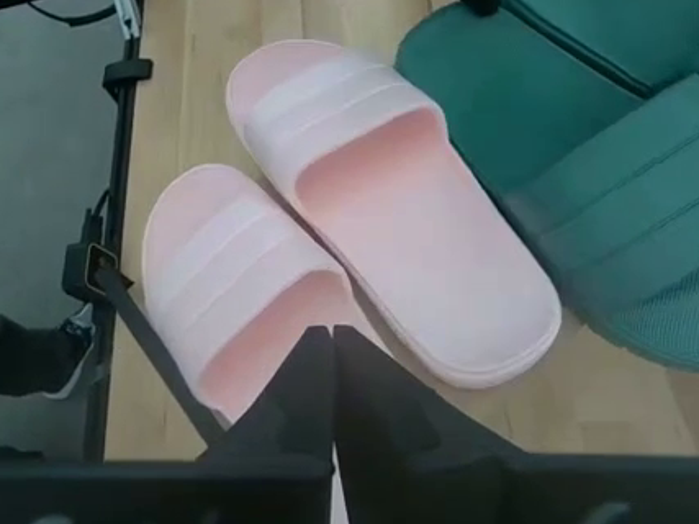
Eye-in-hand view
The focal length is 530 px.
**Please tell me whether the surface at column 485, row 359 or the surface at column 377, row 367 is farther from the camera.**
The surface at column 485, row 359

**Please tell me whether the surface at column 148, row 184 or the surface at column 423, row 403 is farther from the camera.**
The surface at column 148, row 184

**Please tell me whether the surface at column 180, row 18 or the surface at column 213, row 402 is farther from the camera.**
The surface at column 180, row 18

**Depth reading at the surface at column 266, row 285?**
0.257m

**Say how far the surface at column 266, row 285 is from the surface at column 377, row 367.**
0.176m

